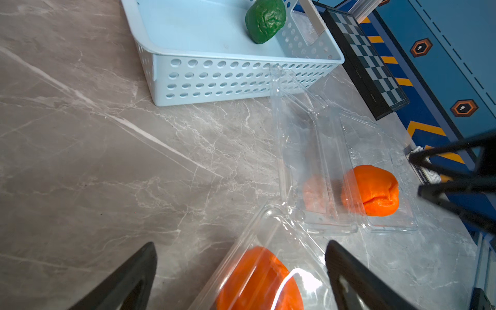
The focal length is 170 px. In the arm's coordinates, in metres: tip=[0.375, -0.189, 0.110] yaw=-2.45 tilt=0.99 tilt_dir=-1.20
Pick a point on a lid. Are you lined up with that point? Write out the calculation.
Lid: at (271, 274)
Spot straight below the gripper: (202, 247)
Gap right in the picture ~ 0.048 m
Gap up in the picture ~ -0.019 m
Picture right, in the arm's axes = (cos(yaw), sin(yaw)) = (cos(-2.45), sin(-2.45)) = (-0.770, -0.638)
Picture up, in the arm's axes = (-sin(yaw), cos(yaw)) = (0.638, -0.770)
Move = gap right * picture right + gap up * picture up = 0.048 * (-0.770, -0.638) + (-0.019) * (0.638, -0.770) = (-0.049, -0.016) m
Target = tip + move = (0.375, -0.189) + (-0.049, -0.016) = (0.326, -0.205) m
Distance to move = sqrt((-0.049)**2 + (-0.016)**2) = 0.052 m
Lined up (within 0.02 m)? 0.052 >= 0.02, so no
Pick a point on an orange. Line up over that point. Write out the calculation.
Orange: at (376, 181)
Spot straight below the gripper: (202, 247)
Gap right in the picture ~ 0.235 m
Gap up in the picture ~ 0.079 m
Picture right, in the arm's axes = (cos(yaw), sin(yaw)) = (cos(-2.45), sin(-2.45)) = (-0.770, -0.638)
Picture up, in the arm's axes = (-sin(yaw), cos(yaw)) = (0.638, -0.770)
Move = gap right * picture right + gap up * picture up = 0.235 * (-0.770, -0.638) + 0.079 * (0.638, -0.770) = (-0.131, -0.211) m
Target = tip + move = (0.375, -0.189) + (-0.131, -0.211) = (0.244, -0.400) m
Distance to move = sqrt((-0.131)**2 + (-0.211)**2) = 0.248 m
Lined up before moving (within 0.02 m)? 0.248 >= 0.02, so no
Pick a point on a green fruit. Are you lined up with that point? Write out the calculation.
Green fruit: at (266, 14)
Spot straight below the gripper: (202, 247)
Gap right in the picture ~ 0.058 m
Gap up in the picture ~ 0.319 m
Picture right, in the arm's axes = (cos(yaw), sin(yaw)) = (cos(-2.45), sin(-2.45)) = (-0.770, -0.638)
Picture up, in the arm's axes = (-sin(yaw), cos(yaw)) = (0.638, -0.770)
Move = gap right * picture right + gap up * picture up = 0.058 * (-0.770, -0.638) + 0.319 * (0.638, -0.770) = (0.159, -0.283) m
Target = tip + move = (0.375, -0.189) + (0.159, -0.283) = (0.534, -0.472) m
Distance to move = sqrt(0.159**2 + (-0.283)**2) = 0.325 m
Lined up (within 0.02 m)? 0.325 >= 0.02, so no
